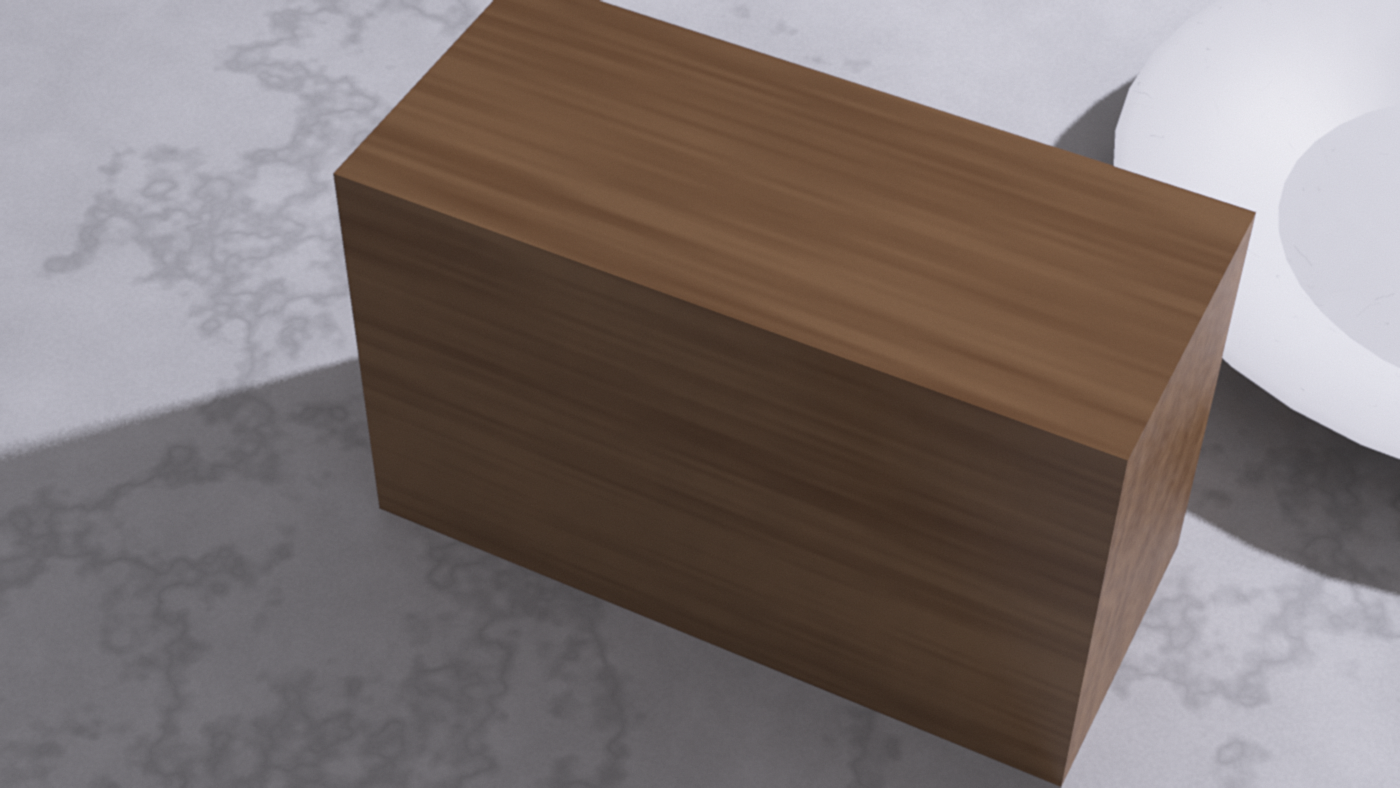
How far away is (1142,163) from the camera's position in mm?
501

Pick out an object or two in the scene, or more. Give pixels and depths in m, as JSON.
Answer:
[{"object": "block", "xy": [788, 362], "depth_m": 0.374}]

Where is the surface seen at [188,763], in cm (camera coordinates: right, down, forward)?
(-8.8, 6.4, 41.7)

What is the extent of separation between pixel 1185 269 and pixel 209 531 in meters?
0.189

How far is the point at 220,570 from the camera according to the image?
1.464 ft

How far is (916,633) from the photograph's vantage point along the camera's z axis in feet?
1.327

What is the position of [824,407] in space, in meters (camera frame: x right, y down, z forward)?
(0.019, 0.002, 0.377)

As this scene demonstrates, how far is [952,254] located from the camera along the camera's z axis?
383mm

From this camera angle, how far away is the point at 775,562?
0.410m

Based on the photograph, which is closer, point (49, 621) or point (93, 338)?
point (49, 621)

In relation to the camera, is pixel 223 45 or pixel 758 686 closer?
pixel 758 686

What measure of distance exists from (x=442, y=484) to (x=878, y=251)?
0.103 m

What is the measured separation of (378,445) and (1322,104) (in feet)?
0.744

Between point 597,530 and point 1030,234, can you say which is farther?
point 597,530

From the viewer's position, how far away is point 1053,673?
15.53 inches

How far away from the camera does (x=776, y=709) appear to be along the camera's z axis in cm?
42.5

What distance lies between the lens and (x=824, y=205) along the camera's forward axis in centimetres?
39.1

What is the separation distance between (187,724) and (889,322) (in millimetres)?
146
